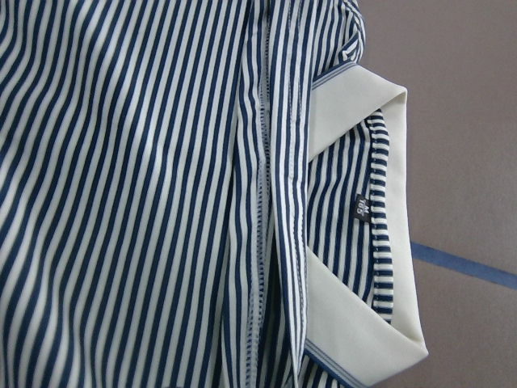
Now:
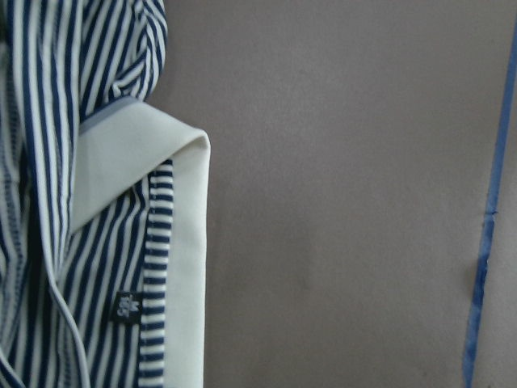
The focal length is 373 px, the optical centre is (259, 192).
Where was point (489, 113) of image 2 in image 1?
out of view
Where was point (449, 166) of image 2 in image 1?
out of view
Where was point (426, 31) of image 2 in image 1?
out of view
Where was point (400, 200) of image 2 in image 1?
out of view
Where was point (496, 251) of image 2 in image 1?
out of view
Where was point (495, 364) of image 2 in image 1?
out of view
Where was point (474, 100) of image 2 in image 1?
out of view
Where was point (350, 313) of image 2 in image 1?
out of view
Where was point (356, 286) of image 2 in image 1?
out of view
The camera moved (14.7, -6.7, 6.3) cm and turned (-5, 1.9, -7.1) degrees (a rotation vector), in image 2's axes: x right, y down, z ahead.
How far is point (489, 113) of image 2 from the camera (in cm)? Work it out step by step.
Match in image 1: out of view, so can't triangulate
Estimated depth ≈ 30.2 cm
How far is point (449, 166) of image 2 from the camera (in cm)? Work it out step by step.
Match in image 1: out of view, so can't triangulate
Estimated depth ≈ 27.6 cm
